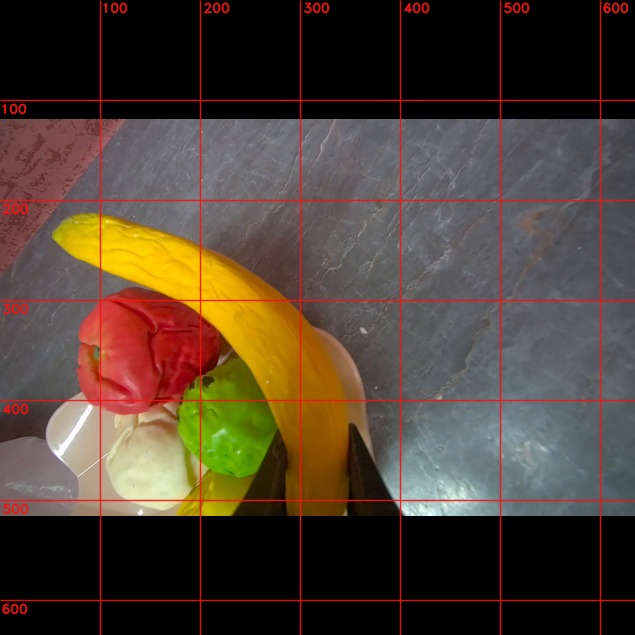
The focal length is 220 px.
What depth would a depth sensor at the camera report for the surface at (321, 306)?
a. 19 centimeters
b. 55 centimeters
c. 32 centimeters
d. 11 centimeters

a

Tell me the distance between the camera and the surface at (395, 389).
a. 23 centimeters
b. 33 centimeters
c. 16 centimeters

c

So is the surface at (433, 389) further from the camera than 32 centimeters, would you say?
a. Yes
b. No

b

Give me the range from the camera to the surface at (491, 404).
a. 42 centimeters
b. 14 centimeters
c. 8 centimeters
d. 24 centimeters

b

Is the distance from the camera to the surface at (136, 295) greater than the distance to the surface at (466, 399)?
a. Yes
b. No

b

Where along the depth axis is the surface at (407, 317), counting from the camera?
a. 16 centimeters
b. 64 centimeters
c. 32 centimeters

a

